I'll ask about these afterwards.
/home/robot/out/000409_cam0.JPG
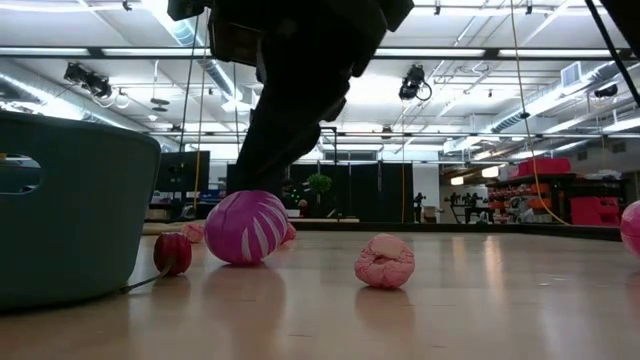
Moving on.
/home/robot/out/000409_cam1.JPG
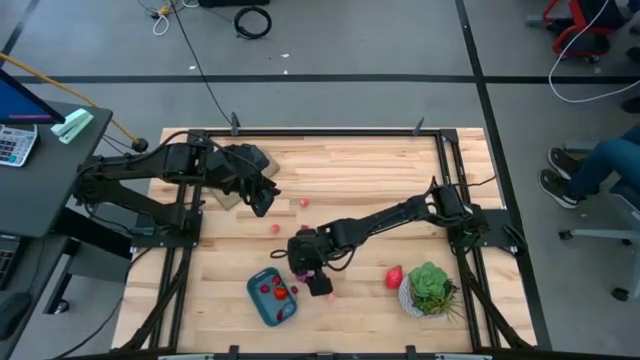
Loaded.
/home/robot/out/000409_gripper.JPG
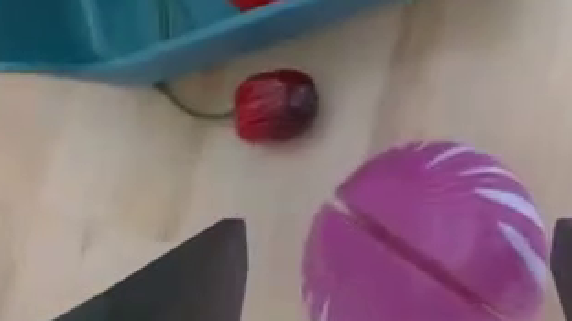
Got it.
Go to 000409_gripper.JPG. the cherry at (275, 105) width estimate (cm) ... 2.2
